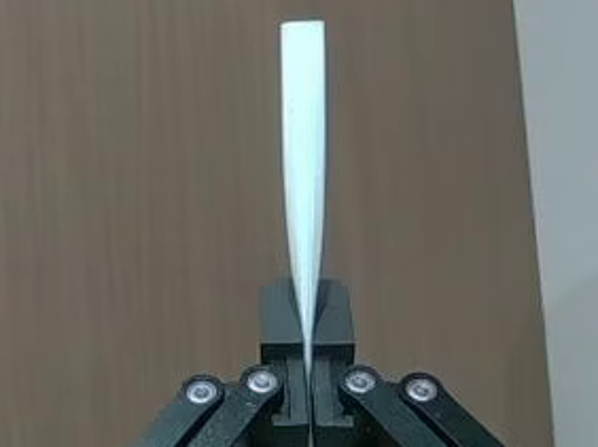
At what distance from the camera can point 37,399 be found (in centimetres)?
34.7

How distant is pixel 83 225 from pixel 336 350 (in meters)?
0.22

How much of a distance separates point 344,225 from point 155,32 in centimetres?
18.3

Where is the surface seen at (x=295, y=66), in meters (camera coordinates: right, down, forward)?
(-0.001, -0.033, 0.172)

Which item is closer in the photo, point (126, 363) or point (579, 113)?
point (126, 363)

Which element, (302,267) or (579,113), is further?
(579,113)

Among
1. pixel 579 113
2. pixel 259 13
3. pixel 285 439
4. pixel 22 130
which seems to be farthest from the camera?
pixel 579 113

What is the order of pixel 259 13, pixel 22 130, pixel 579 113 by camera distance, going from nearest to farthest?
1. pixel 22 130
2. pixel 259 13
3. pixel 579 113

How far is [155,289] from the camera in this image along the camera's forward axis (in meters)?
0.40

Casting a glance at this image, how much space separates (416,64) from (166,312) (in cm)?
28.6

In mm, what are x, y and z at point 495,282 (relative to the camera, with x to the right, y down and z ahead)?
(155, 45, 677)

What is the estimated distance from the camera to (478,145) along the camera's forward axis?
0.67m

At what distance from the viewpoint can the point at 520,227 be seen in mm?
725

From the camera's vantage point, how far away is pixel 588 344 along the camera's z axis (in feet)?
2.35

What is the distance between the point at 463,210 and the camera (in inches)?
25.47

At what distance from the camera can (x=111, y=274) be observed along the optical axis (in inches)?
14.80

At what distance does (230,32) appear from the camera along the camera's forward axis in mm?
436

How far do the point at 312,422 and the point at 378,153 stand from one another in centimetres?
40.5

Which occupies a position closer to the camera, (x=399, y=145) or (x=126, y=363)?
(x=126, y=363)

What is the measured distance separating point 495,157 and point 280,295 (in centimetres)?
55.1

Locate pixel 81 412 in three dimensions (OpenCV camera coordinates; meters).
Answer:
(-0.093, 0.080, 0.365)

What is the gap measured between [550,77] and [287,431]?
23.55 inches

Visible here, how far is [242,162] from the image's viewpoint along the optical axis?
0.45m
